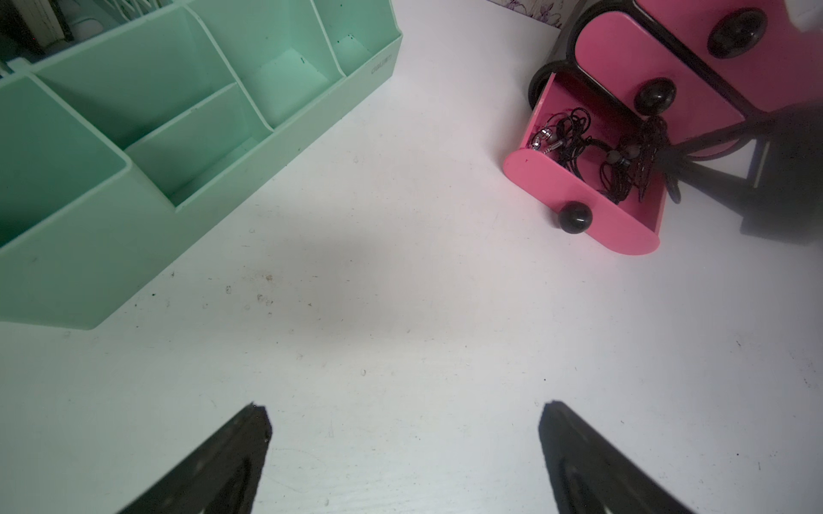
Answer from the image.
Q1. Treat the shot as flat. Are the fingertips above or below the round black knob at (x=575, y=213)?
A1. below

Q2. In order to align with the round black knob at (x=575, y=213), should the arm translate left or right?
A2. right

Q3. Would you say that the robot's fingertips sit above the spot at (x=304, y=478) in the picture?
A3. yes

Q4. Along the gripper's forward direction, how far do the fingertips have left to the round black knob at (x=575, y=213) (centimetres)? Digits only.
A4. 21.2

